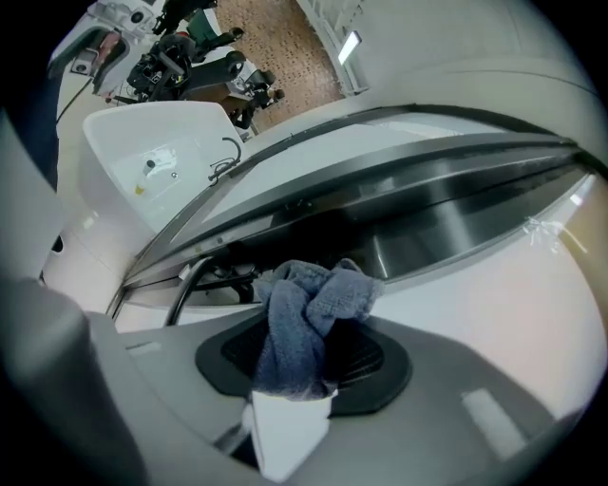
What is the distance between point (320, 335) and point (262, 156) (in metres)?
1.897

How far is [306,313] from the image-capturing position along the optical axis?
8.3 cm

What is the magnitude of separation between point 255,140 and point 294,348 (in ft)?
9.146

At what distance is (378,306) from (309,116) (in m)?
2.762

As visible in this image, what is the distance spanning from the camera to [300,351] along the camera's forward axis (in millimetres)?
75

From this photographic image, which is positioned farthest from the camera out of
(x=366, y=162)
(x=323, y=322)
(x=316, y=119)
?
(x=316, y=119)

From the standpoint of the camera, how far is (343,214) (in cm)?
15.6

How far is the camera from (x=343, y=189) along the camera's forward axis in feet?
0.568

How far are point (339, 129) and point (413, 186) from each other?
61.57 inches

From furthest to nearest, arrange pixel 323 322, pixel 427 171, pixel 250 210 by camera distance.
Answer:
pixel 250 210
pixel 427 171
pixel 323 322

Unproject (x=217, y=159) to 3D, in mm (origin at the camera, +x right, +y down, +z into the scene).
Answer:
(-933, -844, 1294)

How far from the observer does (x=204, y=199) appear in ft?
4.015

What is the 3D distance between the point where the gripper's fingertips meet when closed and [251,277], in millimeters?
93

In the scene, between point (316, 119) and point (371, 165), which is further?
point (316, 119)

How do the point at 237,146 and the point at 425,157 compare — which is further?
the point at 237,146

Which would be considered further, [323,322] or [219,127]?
[219,127]

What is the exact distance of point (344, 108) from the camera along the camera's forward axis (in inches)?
73.28

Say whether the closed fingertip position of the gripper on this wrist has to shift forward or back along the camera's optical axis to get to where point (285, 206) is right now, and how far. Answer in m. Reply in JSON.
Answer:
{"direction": "forward", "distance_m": 0.090}

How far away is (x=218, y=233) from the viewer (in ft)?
0.773

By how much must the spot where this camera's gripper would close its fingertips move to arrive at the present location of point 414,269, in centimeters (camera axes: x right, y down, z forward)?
(10.5, -2.6, 0.1)

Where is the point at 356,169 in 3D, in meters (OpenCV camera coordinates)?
(0.069, -0.091, 0.172)

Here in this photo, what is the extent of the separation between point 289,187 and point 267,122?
12.704 feet

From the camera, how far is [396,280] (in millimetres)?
113

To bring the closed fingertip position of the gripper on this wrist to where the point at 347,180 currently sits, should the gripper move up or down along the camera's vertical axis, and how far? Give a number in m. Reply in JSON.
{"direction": "up", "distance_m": 0.128}

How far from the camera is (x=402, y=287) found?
112mm

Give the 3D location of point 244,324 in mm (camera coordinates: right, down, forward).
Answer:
(-33, 49, 71)

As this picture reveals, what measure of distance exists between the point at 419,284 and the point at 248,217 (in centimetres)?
23.3
